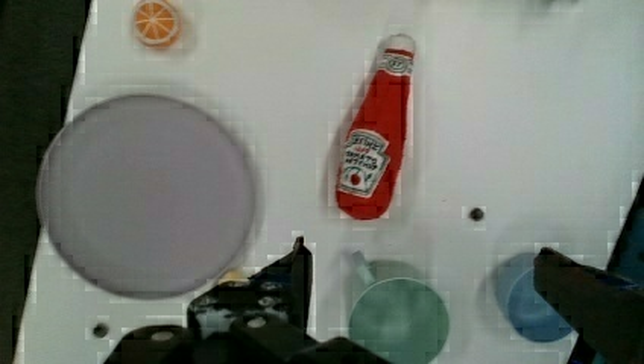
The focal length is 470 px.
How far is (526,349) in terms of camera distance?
506 mm

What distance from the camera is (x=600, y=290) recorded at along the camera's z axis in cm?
13.0

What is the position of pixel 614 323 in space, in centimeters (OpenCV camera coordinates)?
(7.5, 3.9, 12.4)

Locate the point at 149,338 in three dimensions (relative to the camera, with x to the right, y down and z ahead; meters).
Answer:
(-0.037, 0.033, 0.095)

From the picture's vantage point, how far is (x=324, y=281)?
1.659ft

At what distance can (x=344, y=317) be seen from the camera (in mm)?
503

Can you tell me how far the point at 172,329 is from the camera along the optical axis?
0.097 meters

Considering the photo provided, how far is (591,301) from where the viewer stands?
134mm

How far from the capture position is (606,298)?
0.127 metres

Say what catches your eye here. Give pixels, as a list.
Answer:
- ketchup (375, 143)

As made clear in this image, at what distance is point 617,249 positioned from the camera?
50.8 cm
